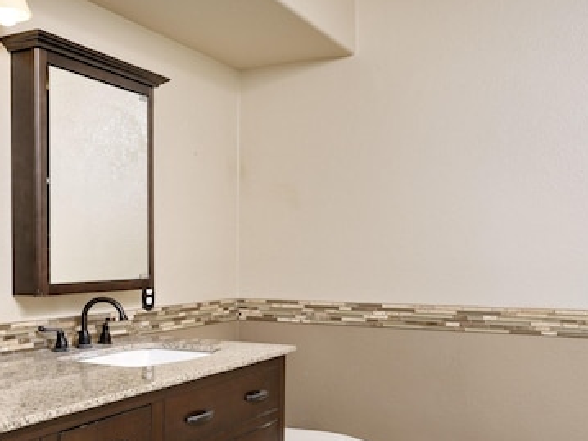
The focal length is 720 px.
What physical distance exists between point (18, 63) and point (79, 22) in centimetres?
40

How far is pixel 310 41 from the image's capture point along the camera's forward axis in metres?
3.20

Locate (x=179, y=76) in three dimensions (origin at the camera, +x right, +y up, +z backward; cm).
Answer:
(-51, 64, -316)

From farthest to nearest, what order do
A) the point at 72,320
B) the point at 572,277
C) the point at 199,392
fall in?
the point at 572,277 > the point at 72,320 > the point at 199,392

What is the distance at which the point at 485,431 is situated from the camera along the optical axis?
3.08 metres

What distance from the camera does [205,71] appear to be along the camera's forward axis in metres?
3.37

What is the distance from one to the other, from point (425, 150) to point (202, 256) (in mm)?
1100

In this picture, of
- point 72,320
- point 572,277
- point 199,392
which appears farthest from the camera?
point 572,277

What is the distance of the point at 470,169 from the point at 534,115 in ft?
1.05

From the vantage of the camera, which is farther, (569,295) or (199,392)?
(569,295)

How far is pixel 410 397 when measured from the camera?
10.5ft

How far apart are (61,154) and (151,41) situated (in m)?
0.84

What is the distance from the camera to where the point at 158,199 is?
299cm

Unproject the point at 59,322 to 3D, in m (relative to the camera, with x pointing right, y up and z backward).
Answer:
(-0.81, -0.35, -2.40)

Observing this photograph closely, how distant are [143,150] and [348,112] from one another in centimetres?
108

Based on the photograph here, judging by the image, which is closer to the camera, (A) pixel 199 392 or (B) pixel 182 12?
(A) pixel 199 392

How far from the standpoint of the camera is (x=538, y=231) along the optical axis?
10.0 ft

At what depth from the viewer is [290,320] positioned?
347 centimetres

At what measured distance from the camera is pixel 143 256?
274cm

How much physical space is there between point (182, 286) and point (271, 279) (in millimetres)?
548

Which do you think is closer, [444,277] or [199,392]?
[199,392]

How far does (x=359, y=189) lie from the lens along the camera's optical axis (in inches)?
133

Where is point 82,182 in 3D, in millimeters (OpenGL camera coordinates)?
(-733, 132, -2432)
